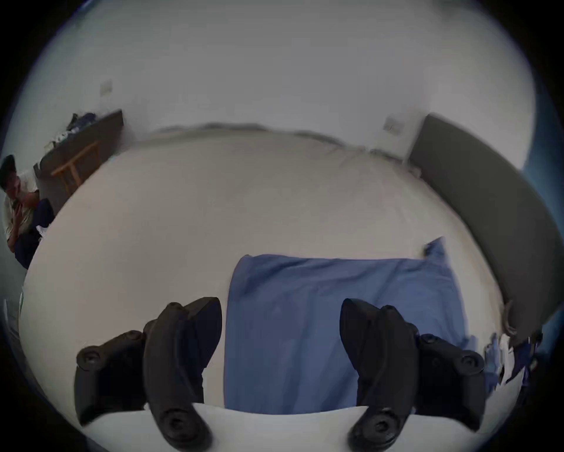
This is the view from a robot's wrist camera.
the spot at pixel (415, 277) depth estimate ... 304 millimeters
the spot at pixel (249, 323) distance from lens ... 209 millimeters
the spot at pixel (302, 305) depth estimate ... 239 millimeters
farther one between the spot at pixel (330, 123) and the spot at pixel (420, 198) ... The spot at pixel (330, 123)
